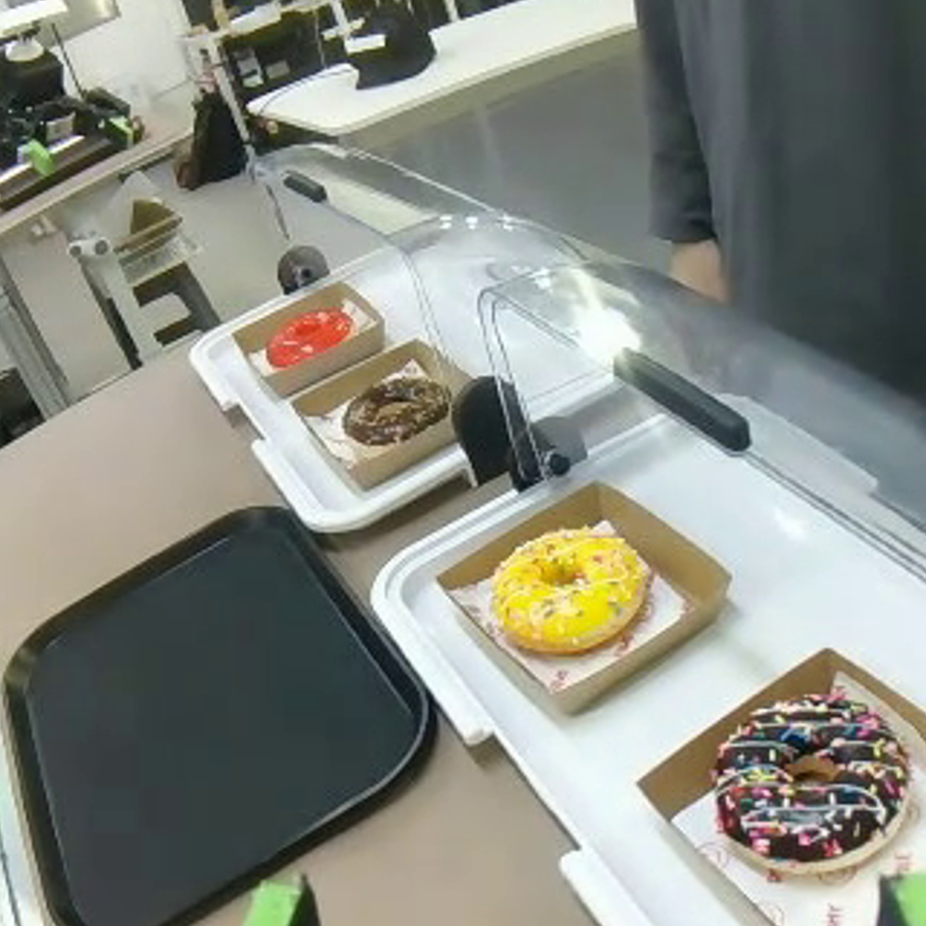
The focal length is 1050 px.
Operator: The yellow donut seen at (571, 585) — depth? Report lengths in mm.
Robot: Somewhere near 601 mm.
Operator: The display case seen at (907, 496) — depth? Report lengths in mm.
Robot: Somewhere near 368 mm.
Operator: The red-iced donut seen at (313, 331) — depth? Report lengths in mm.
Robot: Somewhere near 969 mm.
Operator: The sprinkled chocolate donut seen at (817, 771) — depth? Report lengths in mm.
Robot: Somewhere near 459 mm.
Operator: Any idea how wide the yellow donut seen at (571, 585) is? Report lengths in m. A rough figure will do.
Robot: Somewhere near 0.09 m.
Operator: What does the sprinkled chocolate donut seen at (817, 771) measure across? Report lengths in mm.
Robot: Maybe 87 mm.
